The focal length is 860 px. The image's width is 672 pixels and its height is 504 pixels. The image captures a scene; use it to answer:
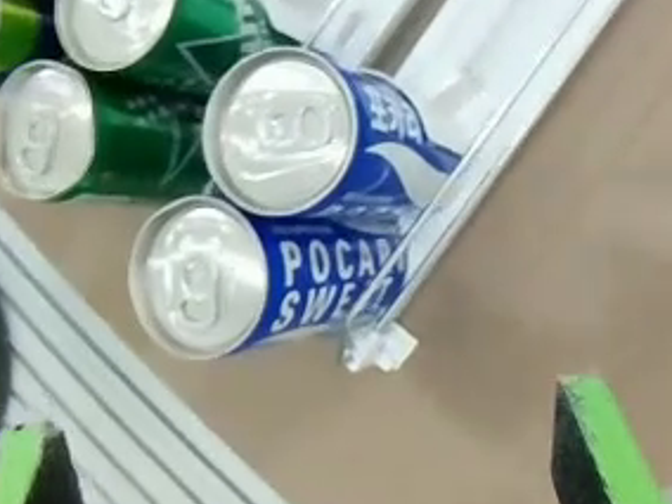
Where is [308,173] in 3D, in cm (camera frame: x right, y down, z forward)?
(-0.8, -2.3, 25.2)

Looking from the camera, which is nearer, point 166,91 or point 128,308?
point 166,91

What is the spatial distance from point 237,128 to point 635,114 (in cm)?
18.2

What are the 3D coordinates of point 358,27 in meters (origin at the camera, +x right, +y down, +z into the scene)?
(0.010, -0.103, 0.386)

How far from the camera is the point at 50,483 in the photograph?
0.12 metres

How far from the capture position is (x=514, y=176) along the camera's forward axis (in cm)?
37.1

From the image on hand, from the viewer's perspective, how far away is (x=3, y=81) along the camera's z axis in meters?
0.33

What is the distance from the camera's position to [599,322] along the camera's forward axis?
35.9 centimetres

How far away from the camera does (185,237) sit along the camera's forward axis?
0.892ft

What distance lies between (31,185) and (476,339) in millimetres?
201

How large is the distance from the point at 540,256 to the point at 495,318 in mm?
34

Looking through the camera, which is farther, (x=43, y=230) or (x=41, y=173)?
(x=43, y=230)

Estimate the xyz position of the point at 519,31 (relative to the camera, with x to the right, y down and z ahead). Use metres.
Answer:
(0.079, -0.095, 0.359)

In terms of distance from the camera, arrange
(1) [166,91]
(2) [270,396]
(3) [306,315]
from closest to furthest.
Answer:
1. (3) [306,315]
2. (1) [166,91]
3. (2) [270,396]

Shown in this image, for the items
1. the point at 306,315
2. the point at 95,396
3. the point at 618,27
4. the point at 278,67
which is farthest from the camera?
the point at 95,396

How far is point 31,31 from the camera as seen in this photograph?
0.33 m

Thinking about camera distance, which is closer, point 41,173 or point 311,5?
point 41,173

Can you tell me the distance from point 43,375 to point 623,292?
0.48m

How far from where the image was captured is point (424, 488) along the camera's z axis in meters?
0.39

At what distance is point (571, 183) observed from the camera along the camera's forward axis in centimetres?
36.2

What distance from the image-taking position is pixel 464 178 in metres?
0.37

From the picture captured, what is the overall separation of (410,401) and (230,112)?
184 mm

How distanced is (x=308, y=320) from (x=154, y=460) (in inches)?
14.65
